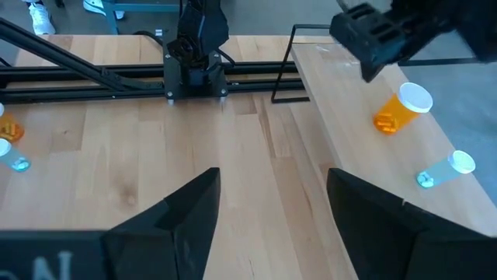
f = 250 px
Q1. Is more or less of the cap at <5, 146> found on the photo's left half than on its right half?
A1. more

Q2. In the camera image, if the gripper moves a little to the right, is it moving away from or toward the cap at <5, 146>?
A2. away from

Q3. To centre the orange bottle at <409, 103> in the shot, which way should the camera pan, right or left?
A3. right

